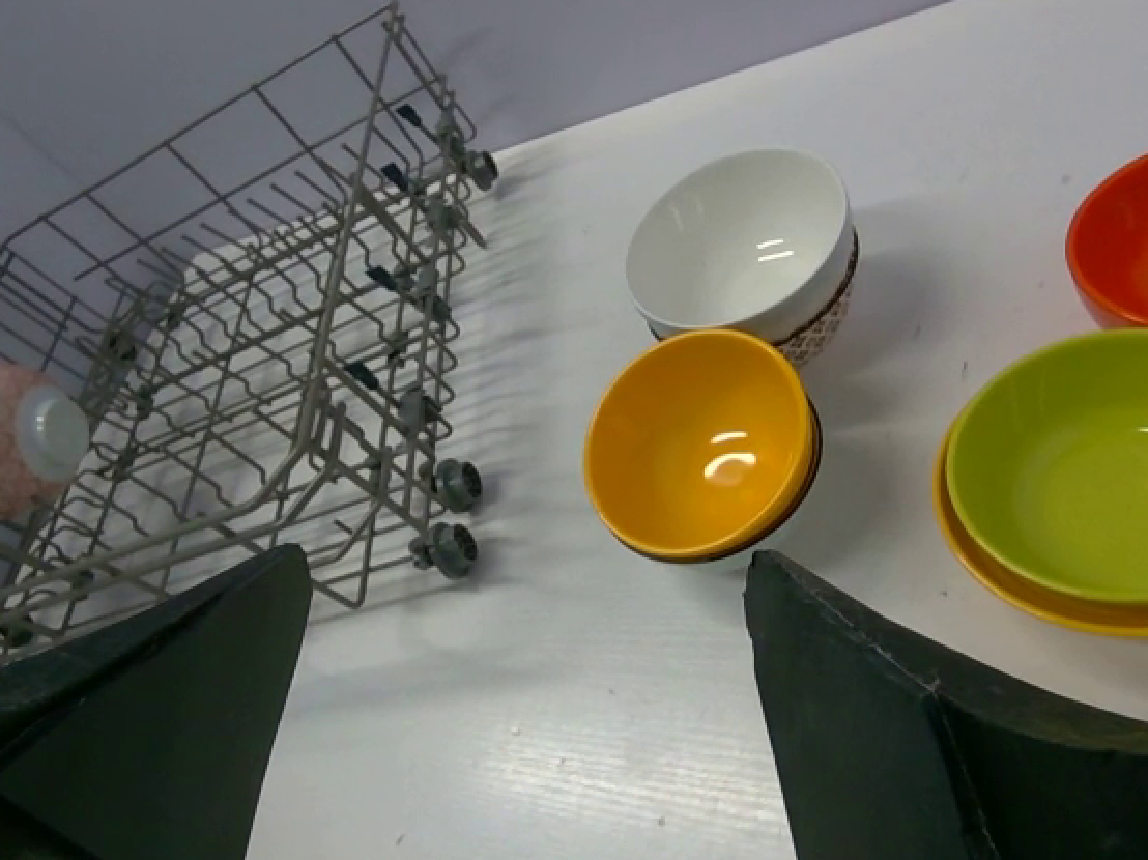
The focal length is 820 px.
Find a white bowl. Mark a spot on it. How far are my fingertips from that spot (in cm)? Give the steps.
Where the fingertips would meet: at (521, 569), depth: about 14.9 cm
White bowl: at (744, 247), depth: about 44.9 cm
Ahead = object depth - fingertip depth = 44.9 - 14.9 = 30.0 cm
Right of the fingertips: about 11.3 cm
Down from the fingertips: about -14.0 cm
Straight-line distance = sqrt(ahead^2 + right^2 + down^2) = sqrt(30.0^2 + 11.3^2 + (-14.0)^2) = 35.0 cm
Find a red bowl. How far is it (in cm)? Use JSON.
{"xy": [1130, 247], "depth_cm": 36.3}
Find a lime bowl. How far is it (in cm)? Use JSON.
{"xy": [1070, 471], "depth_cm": 33.8}
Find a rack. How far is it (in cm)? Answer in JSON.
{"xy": [218, 371], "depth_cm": 77.4}
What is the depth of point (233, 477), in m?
0.667
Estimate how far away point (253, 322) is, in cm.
73.8
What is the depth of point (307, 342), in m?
0.727
